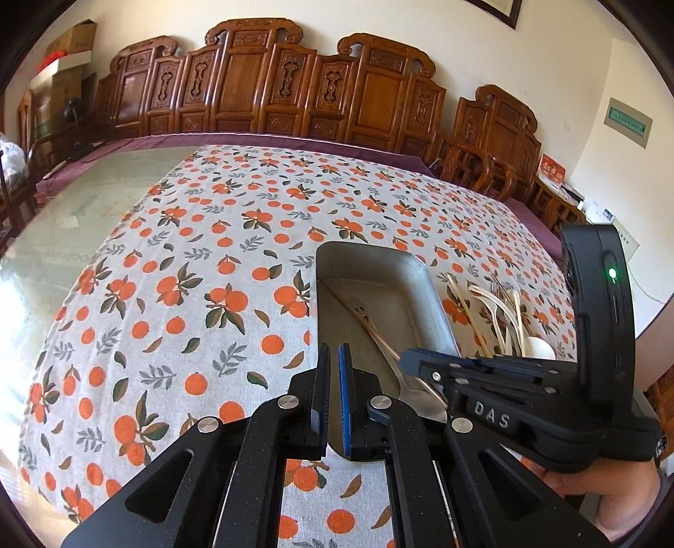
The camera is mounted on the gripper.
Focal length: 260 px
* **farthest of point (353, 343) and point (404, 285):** Point (404, 285)
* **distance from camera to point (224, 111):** 100.2 centimetres
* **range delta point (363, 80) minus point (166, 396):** 81.6 centimetres
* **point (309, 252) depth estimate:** 33.3 centimetres
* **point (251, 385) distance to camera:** 19.9 centimetres
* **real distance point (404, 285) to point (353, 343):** 10.4 centimetres
